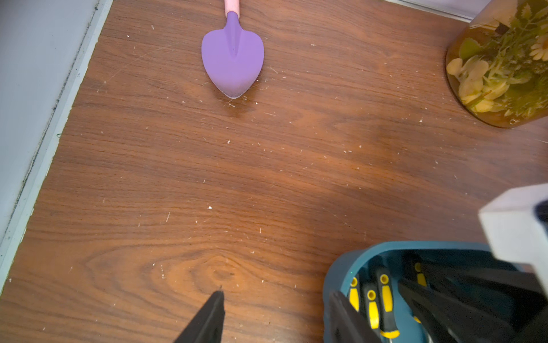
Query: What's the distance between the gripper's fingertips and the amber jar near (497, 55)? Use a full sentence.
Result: The distance separating the amber jar near (497, 55) from the fingertips is 33cm.
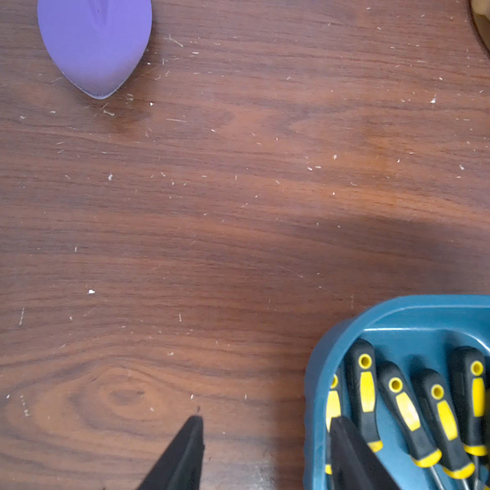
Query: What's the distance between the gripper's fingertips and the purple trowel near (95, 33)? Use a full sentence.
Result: The distance separating the purple trowel near (95, 33) from the fingertips is 24cm.
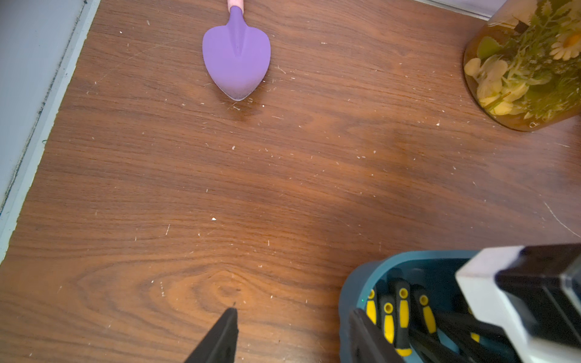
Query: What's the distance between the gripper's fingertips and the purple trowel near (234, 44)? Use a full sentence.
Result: The distance separating the purple trowel near (234, 44) from the fingertips is 25cm.
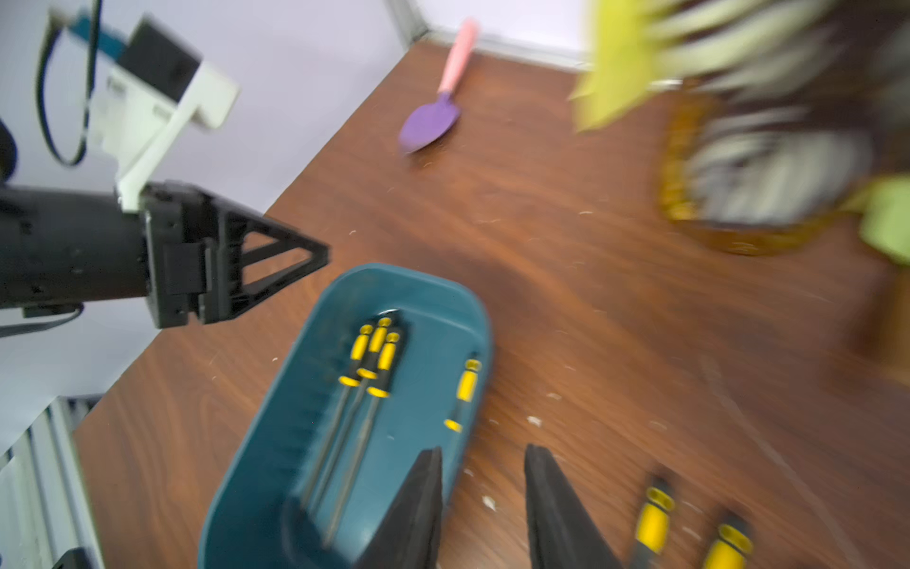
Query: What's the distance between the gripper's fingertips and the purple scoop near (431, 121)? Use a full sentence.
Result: The distance separating the purple scoop near (431, 121) from the fingertips is 45cm.
